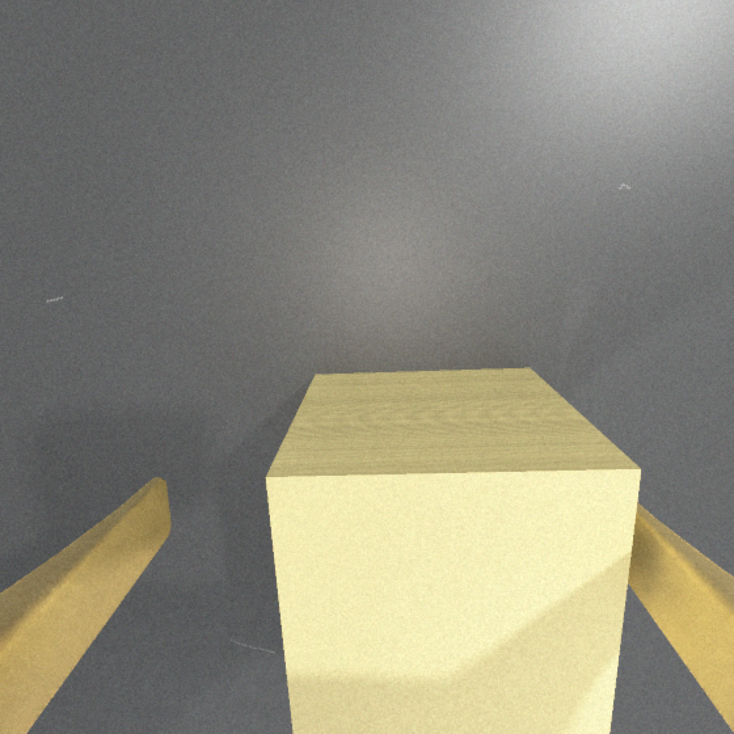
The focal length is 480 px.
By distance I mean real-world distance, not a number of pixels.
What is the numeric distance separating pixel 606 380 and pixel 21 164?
0.538 feet

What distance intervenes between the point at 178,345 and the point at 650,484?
5.56 inches

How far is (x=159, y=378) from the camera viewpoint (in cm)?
13.7

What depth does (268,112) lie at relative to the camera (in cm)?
11.8

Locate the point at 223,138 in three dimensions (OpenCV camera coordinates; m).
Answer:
(-0.036, -0.057, 0.120)

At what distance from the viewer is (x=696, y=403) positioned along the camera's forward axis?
5.28 inches

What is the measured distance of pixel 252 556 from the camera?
15.2 centimetres

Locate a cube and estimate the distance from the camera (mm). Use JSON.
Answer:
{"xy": [450, 556], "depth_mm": 81}

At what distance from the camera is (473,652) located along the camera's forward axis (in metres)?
0.086

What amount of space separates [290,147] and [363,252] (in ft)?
0.102

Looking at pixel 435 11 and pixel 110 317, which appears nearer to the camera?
pixel 435 11

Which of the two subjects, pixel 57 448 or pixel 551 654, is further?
pixel 57 448

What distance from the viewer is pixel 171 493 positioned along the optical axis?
147mm

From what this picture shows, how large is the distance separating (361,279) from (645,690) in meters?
0.165

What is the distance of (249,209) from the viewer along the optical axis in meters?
0.124

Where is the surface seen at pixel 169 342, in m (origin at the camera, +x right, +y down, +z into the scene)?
(-0.055, -0.007, 0.134)

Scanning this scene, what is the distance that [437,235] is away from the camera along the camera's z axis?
124 mm

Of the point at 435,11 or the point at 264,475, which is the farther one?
the point at 264,475
